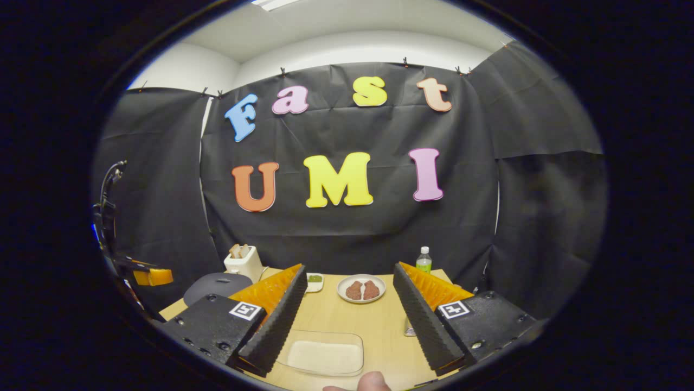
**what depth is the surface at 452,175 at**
830 millimeters

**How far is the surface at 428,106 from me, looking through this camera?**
832 millimeters

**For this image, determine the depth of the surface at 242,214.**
912 millimeters

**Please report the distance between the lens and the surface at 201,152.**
838 millimeters

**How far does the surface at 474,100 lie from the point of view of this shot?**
747 millimeters

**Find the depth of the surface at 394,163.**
888 millimeters

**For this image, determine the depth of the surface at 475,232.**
796 millimeters

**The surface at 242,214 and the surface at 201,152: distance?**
588 millimeters

